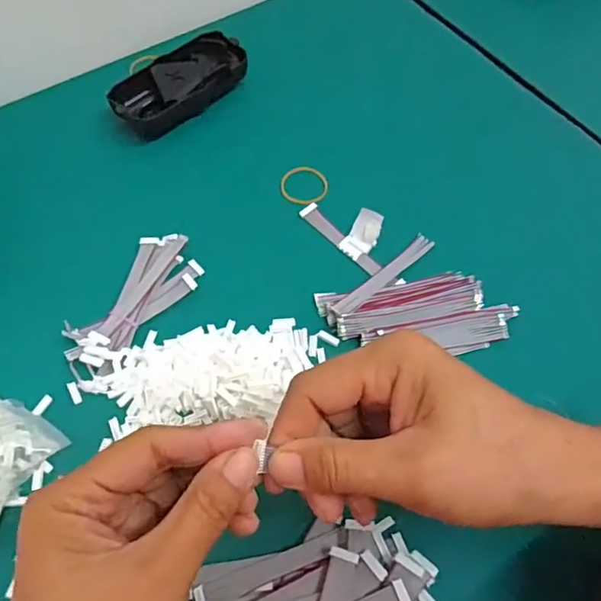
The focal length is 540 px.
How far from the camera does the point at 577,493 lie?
193 mm

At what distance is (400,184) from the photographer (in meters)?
0.503

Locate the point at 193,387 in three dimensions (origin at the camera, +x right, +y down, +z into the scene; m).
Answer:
(-0.060, 0.049, 0.302)

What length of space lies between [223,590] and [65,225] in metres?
0.348

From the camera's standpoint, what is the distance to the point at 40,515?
185mm

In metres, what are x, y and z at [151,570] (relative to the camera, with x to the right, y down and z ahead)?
(-0.049, 0.088, 0.177)

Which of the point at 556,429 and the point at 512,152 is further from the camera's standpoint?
the point at 512,152

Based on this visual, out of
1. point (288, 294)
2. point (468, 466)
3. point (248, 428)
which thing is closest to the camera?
point (468, 466)

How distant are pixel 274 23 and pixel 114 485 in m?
0.423

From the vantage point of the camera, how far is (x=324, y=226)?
1.226 ft

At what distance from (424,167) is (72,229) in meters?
0.321

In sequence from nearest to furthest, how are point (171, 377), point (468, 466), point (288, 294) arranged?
point (468, 466) → point (171, 377) → point (288, 294)

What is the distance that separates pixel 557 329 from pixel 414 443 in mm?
336

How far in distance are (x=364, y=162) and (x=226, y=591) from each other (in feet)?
1.223

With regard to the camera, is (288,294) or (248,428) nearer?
(248,428)

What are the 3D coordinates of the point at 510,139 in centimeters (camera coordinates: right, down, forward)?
(17.5, -13.4, 45.2)

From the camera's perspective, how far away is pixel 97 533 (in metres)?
0.186

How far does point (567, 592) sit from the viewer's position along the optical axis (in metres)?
0.261

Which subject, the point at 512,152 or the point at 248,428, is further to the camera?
the point at 512,152

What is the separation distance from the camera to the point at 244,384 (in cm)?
30.3

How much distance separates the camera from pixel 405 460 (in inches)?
7.45

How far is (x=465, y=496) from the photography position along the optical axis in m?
0.186
